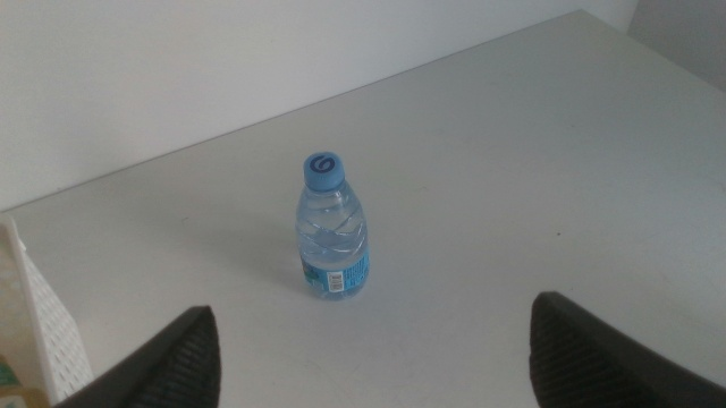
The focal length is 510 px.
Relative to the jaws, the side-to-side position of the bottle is 2.7 centimeters left.
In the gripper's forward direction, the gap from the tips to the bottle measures 29.2 centimeters.
